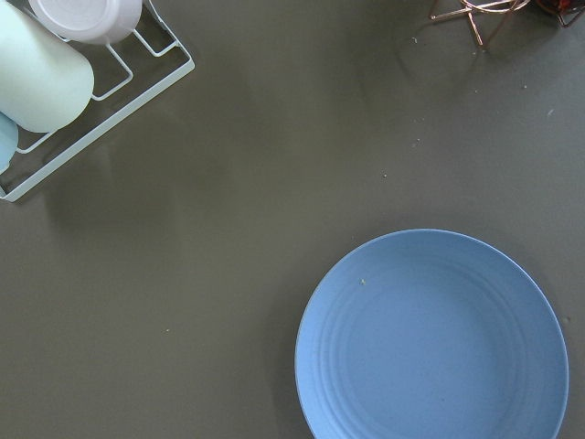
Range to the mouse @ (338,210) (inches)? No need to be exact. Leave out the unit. not in frame
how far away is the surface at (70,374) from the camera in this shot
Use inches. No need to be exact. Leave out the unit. 15
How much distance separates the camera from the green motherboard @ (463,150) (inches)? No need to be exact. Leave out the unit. not in this picture
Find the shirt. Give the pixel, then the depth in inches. no shirt visible
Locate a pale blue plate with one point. (430,338)
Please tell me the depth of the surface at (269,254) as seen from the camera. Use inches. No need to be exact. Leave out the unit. 16
